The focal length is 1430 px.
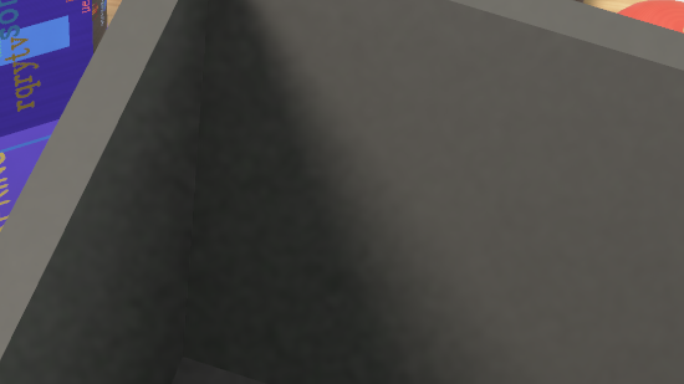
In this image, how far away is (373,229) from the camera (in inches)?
16.89

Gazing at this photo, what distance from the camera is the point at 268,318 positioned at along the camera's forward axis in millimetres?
487

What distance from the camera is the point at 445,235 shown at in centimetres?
42.1

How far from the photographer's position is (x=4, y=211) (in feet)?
1.545

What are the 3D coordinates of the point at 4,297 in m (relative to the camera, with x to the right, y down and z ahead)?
(-0.068, 0.021, 0.284)

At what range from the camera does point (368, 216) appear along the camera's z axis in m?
0.425

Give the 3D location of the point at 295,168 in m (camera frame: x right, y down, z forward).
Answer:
(-0.014, -0.007, 0.416)

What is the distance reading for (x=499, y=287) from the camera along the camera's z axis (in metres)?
0.434

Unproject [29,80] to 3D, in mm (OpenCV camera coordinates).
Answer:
(-93, -33, 425)

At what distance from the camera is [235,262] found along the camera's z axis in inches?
18.32

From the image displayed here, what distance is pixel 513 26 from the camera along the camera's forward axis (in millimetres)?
348

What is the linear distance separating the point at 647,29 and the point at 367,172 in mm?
95

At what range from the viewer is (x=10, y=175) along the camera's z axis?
457 mm
